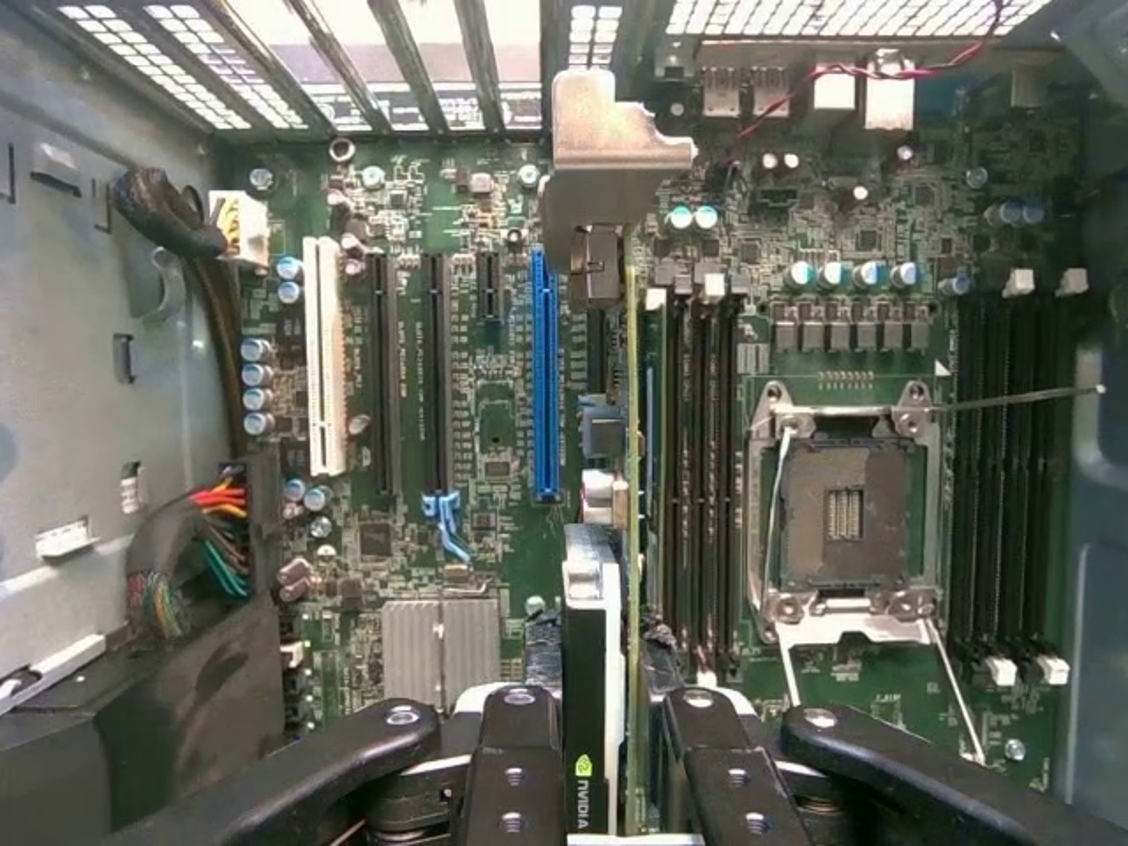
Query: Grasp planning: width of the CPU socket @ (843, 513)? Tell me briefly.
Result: The breadth of the CPU socket @ (843, 513) is about 79 millimetres.
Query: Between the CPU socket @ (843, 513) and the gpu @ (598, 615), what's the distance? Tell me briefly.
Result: A straight line from the CPU socket @ (843, 513) to the gpu @ (598, 615) would be 178 millimetres long.
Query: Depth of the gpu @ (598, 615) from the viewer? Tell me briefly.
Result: The gpu @ (598, 615) has a depth from the camera of 126 millimetres.
